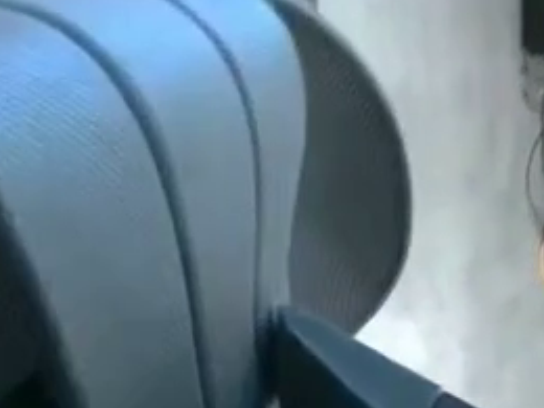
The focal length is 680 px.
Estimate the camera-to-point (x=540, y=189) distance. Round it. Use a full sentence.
From where the picture was taken, point (x=540, y=189) is about 2.8 m away.
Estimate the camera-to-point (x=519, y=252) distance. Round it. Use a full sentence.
From where the picture was taken, point (x=519, y=252) is about 2.8 m away.
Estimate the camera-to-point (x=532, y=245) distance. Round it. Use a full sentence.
From where the picture was taken, point (x=532, y=245) is about 2.8 m away.
